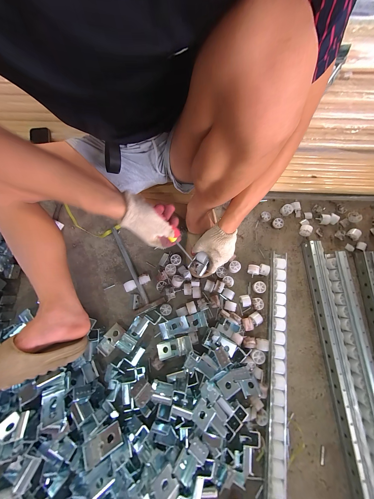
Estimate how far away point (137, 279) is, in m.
0.55
